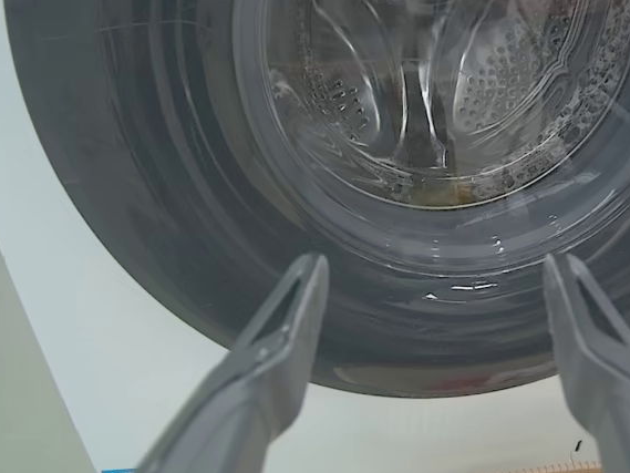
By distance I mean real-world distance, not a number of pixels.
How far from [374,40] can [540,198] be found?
17.4 cm

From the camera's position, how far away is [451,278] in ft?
1.35

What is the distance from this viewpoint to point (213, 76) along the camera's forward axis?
1.127ft

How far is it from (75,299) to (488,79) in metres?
0.34

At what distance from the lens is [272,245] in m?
0.39

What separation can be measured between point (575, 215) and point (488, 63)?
0.13 meters

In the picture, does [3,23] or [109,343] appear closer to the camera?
[3,23]

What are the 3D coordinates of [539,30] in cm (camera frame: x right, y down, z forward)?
(15.7, -14.6, 36.1)

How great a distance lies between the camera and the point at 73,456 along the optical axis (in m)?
0.60

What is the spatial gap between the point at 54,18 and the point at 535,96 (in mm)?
305

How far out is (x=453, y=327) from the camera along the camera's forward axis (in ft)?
1.36

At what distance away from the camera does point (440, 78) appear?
38.0 cm

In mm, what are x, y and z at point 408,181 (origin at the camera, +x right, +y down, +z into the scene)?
(72, -43, 414)

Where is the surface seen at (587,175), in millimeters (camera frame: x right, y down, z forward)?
(209, -48, 388)

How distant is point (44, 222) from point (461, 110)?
11.51 inches

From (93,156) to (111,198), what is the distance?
2.8cm

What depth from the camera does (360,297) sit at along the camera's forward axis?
0.41 meters

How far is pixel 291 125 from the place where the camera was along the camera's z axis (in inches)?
14.94

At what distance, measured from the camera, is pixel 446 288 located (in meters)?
0.41
